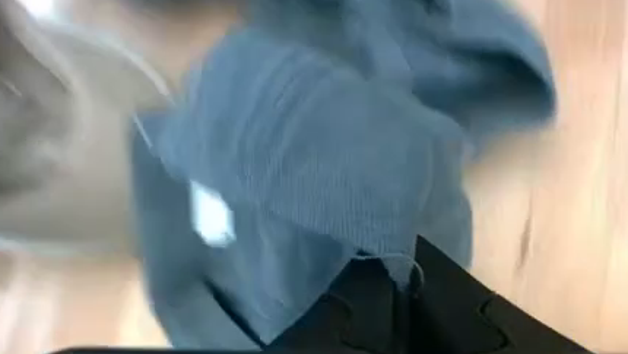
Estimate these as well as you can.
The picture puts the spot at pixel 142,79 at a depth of 34.4 cm.
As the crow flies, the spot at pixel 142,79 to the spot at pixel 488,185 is 24.9 cm.
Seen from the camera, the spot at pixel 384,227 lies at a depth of 9.7 cm.
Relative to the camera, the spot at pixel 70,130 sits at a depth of 34.6 cm.
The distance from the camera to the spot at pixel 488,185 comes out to 28.7 cm.
